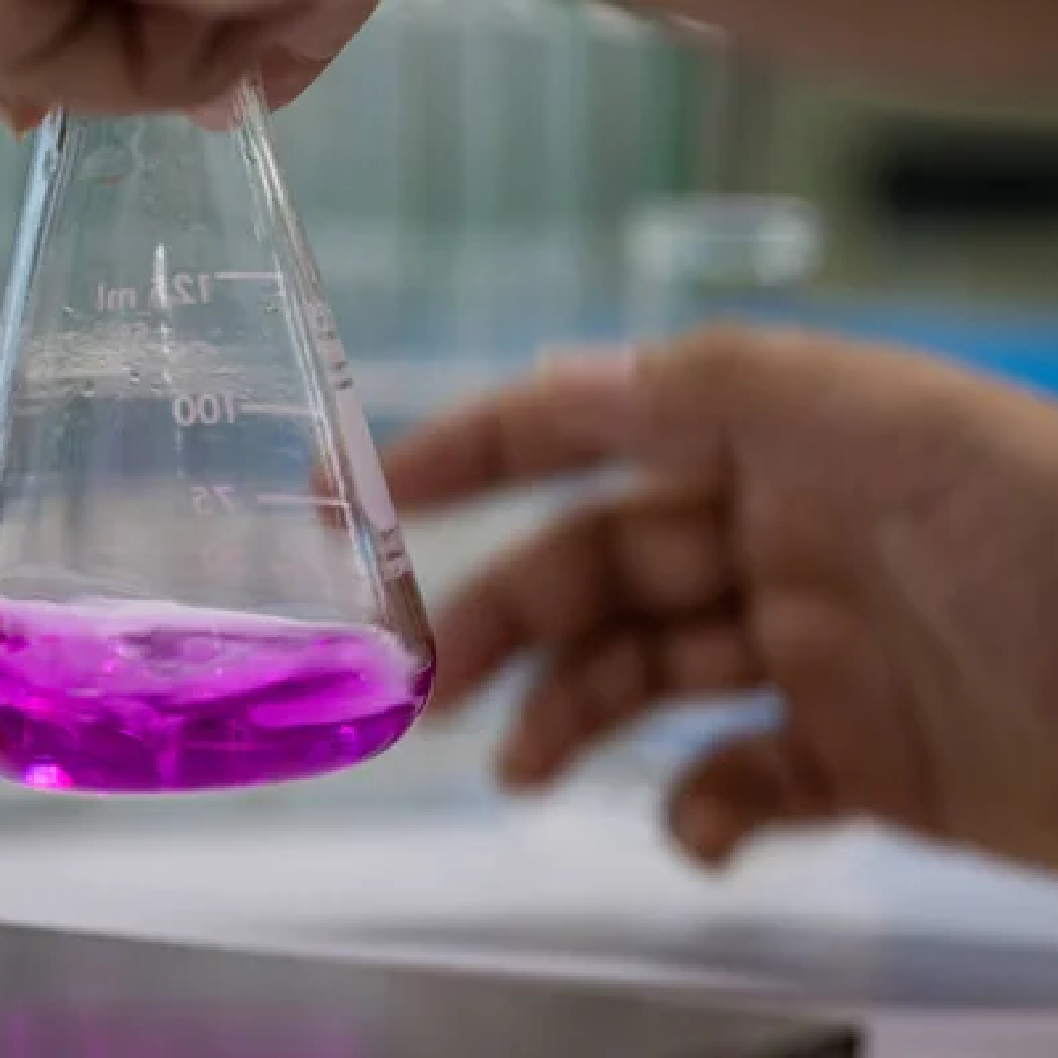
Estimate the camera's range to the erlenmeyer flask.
0.483 m
